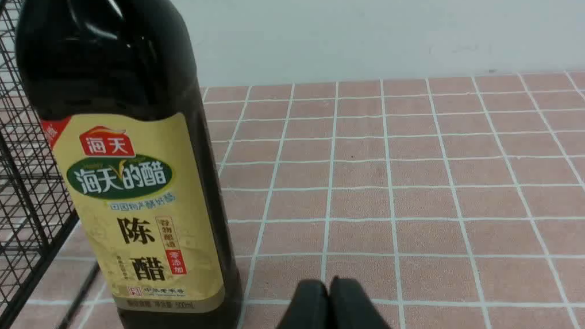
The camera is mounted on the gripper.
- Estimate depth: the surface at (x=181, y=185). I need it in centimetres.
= 23.4
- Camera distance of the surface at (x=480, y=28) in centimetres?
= 54.7
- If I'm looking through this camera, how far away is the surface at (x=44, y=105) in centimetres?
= 21.0
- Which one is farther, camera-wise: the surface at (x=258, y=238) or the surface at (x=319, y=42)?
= surface at (x=319, y=42)
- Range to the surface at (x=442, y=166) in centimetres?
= 43.7
